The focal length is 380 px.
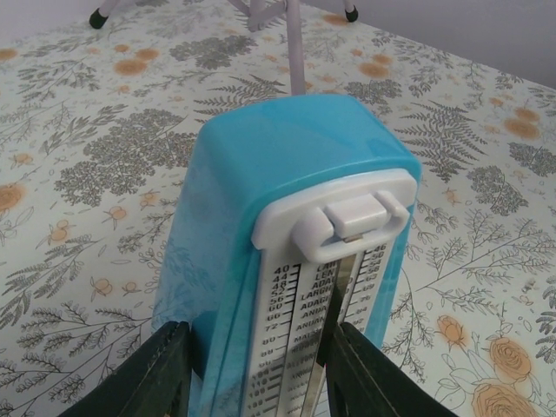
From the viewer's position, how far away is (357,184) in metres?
0.064

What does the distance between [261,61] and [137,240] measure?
1.077 ft

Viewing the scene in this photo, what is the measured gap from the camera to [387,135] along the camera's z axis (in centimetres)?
7.4

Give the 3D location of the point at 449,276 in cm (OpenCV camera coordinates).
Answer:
(13.4, 5.4, 30.4)

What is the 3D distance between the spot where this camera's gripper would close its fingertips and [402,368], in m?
0.189

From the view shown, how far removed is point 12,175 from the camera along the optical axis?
31.4 centimetres

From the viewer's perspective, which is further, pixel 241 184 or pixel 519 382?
pixel 519 382

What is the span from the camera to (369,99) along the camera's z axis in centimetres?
47.6

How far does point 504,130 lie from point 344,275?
1.556 feet

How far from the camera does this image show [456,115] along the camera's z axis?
0.475m

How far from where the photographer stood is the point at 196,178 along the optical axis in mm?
73

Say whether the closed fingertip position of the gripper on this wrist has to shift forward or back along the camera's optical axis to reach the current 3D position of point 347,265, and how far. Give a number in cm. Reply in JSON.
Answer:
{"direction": "back", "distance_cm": 1.7}

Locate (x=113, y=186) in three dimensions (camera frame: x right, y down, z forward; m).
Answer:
(-0.145, -0.019, 0.321)

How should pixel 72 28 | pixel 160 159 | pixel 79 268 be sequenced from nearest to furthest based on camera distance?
pixel 79 268
pixel 160 159
pixel 72 28

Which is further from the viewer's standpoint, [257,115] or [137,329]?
[137,329]

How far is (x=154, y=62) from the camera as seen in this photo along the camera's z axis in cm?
47.3

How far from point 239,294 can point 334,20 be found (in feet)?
2.200

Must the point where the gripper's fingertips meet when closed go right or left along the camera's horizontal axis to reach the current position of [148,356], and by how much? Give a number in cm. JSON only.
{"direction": "left", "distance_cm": 2.0}

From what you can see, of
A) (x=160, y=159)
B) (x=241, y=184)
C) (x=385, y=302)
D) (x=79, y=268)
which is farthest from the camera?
(x=160, y=159)

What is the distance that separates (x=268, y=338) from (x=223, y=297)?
1.6 cm

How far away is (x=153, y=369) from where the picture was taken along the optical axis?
67 mm

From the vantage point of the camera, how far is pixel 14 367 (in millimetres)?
212

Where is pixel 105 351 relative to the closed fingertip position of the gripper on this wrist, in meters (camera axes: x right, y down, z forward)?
(-0.103, 0.055, 0.132)

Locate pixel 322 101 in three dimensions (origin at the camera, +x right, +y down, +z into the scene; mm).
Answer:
(9, -22, 76)

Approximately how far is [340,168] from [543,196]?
411 millimetres

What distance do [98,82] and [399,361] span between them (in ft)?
1.379
